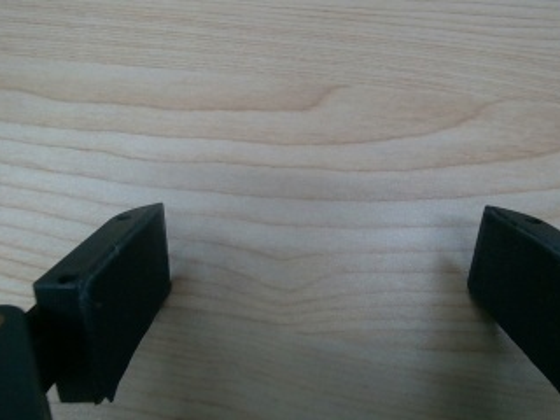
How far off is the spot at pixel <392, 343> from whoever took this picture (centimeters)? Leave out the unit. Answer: 9.3
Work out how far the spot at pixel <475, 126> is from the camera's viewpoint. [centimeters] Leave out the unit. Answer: 12.4
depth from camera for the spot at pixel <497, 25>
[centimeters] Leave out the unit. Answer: 14.7
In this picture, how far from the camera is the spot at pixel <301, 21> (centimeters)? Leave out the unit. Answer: 14.9
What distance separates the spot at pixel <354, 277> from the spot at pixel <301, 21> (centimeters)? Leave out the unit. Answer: 10.4
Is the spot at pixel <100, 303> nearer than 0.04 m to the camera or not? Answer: no
